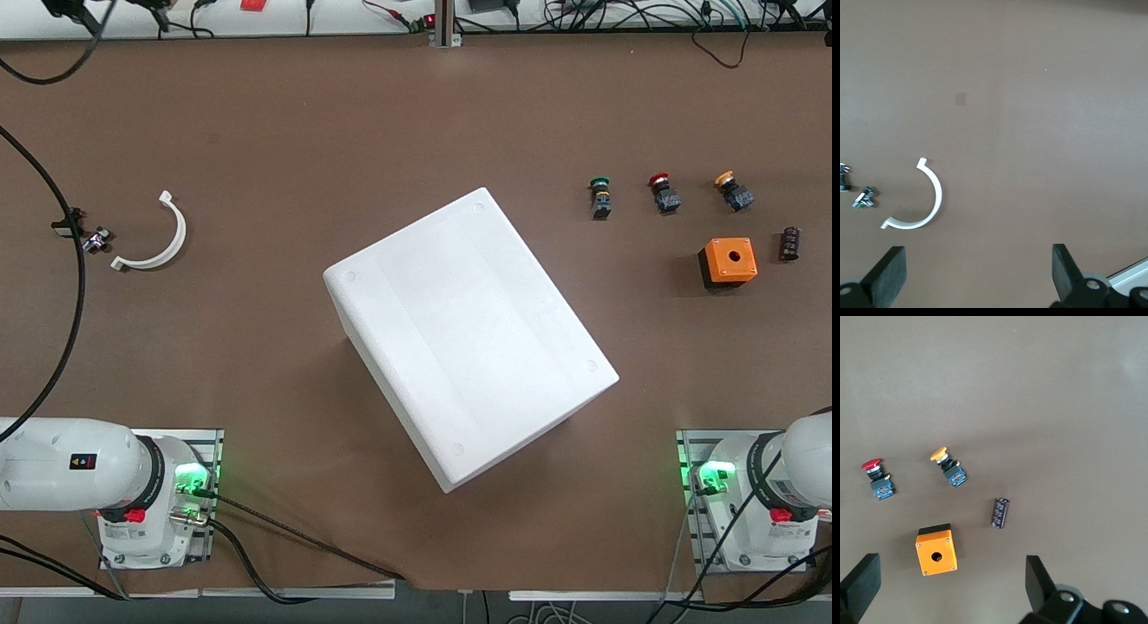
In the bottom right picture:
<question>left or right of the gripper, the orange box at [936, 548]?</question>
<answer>It's left for the orange box at [936, 548].</answer>
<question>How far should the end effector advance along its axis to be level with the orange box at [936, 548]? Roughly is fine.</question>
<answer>Close to 0.32 meters.</answer>
